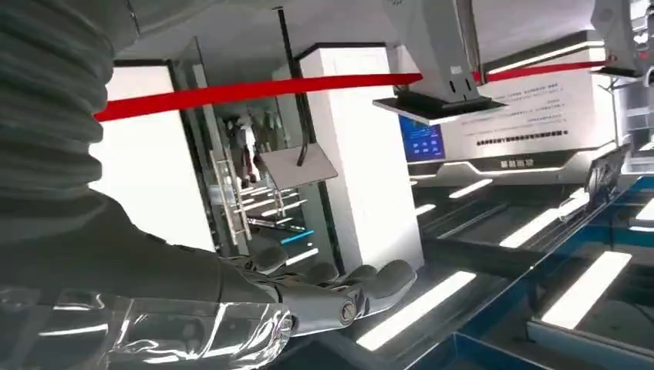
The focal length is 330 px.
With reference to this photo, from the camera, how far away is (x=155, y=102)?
0.890m

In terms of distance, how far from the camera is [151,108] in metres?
0.884

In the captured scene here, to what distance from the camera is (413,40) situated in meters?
1.331
